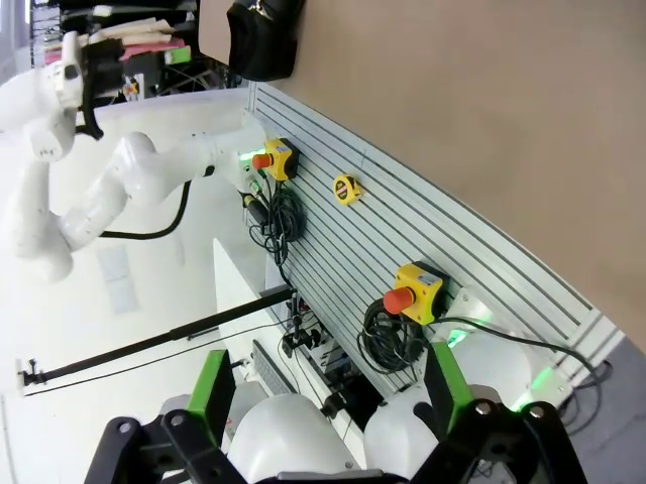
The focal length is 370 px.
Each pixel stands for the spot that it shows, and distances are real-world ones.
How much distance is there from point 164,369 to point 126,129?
161.4 centimetres

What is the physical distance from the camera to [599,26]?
186mm

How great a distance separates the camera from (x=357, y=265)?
2.604ft

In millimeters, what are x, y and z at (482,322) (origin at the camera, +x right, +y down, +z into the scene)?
(253, 115, 533)

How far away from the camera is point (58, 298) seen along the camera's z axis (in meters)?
1.79

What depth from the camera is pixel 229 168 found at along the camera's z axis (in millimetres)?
940

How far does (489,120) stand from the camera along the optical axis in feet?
1.01

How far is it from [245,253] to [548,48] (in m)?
1.15

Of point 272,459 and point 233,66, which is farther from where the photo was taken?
point 233,66

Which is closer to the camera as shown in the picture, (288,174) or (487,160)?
(487,160)

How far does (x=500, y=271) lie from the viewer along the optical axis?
19.40 inches

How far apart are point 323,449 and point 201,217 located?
2.06 metres

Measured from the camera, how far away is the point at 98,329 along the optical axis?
2.05 m

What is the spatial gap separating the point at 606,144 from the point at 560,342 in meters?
0.31

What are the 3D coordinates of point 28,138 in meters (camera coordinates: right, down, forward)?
(-0.476, -0.180, 0.433)

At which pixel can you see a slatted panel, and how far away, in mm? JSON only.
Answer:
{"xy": [404, 251], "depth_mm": 658}

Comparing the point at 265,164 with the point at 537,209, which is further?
the point at 265,164

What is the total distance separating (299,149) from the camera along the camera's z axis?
2.834 feet
